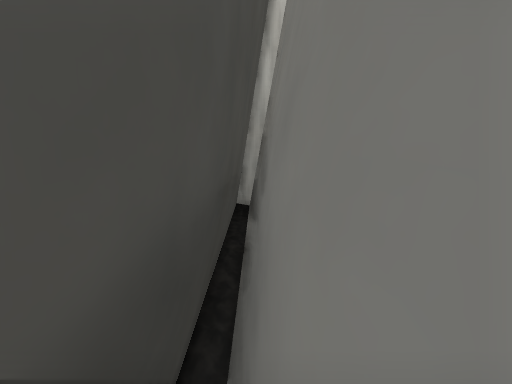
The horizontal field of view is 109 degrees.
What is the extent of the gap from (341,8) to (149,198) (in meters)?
0.159

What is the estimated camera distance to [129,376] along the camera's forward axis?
0.163 meters

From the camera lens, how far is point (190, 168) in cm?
22.7

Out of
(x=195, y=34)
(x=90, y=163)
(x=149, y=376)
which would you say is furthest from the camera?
(x=149, y=376)

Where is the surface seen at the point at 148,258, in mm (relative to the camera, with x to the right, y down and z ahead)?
(-94, 58, 160)

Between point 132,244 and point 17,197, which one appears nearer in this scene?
point 17,197

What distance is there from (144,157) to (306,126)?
0.110 metres

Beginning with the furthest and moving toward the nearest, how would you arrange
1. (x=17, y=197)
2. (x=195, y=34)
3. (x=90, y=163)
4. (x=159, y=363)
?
(x=159, y=363), (x=195, y=34), (x=90, y=163), (x=17, y=197)

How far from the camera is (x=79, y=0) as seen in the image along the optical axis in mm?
70

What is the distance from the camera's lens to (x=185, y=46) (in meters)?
0.160

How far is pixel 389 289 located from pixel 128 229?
0.144 meters

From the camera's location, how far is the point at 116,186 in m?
0.106

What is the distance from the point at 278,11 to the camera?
1.057 metres

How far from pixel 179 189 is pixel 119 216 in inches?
3.61

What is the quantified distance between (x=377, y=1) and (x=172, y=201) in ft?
0.637

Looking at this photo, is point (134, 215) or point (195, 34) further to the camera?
point (195, 34)

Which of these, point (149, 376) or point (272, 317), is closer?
point (272, 317)

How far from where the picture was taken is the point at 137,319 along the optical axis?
159 mm

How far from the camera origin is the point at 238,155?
85.1 cm

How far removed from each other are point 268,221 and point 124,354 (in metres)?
0.159

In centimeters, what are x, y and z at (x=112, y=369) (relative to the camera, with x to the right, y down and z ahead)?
(-10.5, 13.0, 13.4)

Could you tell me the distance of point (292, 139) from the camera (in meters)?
0.129

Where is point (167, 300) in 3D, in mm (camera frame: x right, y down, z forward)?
(-110, 135, 227)
